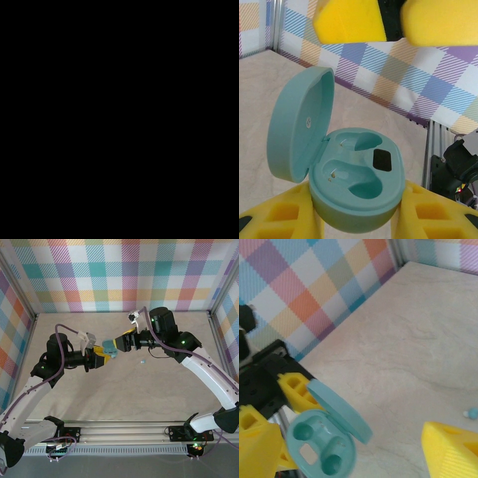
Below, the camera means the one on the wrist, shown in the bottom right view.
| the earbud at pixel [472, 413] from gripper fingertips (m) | 0.377 |
